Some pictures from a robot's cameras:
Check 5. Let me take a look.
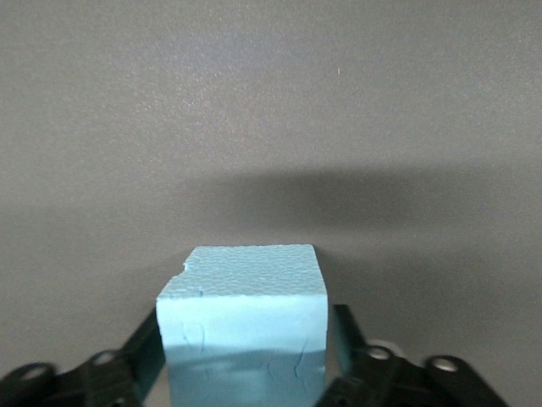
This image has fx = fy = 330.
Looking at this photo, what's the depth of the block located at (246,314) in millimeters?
I'd say 105 mm.
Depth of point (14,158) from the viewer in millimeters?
I'd say 155 mm.
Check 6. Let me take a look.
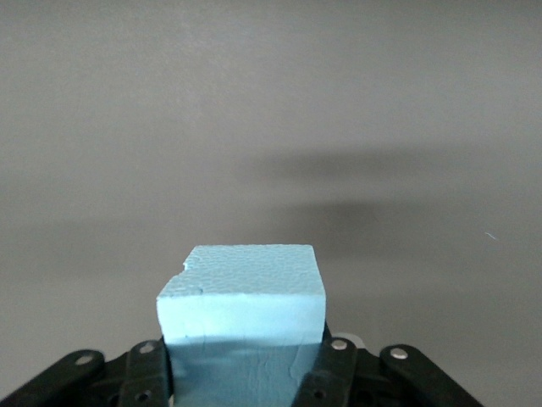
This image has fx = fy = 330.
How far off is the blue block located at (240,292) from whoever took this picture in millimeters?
109 mm or so.
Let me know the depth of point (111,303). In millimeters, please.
Looks like 422 mm.
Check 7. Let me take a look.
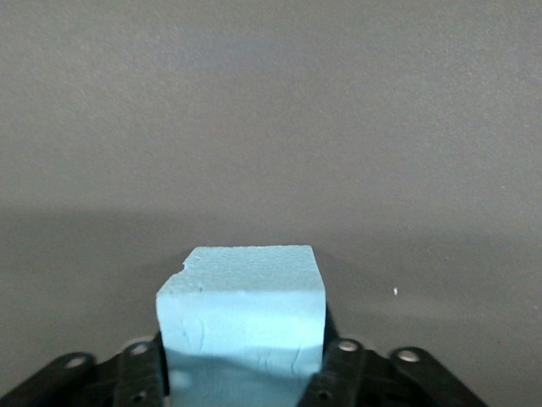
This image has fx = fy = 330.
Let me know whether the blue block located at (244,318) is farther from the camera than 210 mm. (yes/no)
No.
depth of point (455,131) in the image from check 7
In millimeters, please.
157 mm.
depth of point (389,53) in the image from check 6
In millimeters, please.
332 mm, roughly.
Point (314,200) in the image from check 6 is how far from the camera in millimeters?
The camera is 379 mm from point (314,200) in the image from check 6.
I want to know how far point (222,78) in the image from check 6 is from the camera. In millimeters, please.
Its depth is about 340 mm.
